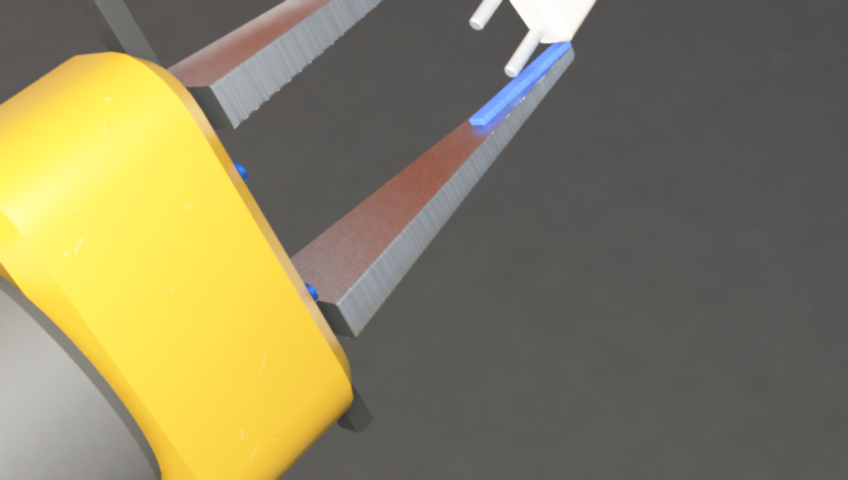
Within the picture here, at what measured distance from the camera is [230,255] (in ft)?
0.791

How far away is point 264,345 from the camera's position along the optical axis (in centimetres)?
24.8

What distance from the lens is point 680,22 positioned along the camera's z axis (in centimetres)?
187.3

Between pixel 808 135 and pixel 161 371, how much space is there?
5.294 feet

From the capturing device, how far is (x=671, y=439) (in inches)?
55.68

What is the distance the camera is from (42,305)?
0.219m

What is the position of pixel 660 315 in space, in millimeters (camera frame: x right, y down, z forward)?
(318, 101, 1527)

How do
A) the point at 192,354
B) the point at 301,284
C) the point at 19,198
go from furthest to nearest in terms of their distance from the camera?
the point at 301,284
the point at 192,354
the point at 19,198

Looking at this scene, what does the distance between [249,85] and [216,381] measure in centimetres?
6.5

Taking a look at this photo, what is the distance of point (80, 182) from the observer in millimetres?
218

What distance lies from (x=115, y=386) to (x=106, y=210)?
0.117 ft

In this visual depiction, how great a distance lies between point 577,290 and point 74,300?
4.496 ft

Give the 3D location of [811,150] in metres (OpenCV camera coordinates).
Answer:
(0.576, -0.133, 1.688)

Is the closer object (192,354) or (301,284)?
(192,354)

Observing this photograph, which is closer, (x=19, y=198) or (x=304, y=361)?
(x=19, y=198)

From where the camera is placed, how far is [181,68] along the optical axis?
26.9cm

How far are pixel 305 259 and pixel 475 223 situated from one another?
1348 millimetres

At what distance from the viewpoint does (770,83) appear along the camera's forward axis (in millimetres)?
1776

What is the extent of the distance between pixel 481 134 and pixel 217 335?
0.355 feet

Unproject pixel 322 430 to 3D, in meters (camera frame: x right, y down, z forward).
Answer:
(-0.024, 0.045, 0.266)

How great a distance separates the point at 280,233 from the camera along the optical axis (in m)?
1.651

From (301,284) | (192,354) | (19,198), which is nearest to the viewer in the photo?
(19,198)

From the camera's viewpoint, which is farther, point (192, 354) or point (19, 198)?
point (192, 354)
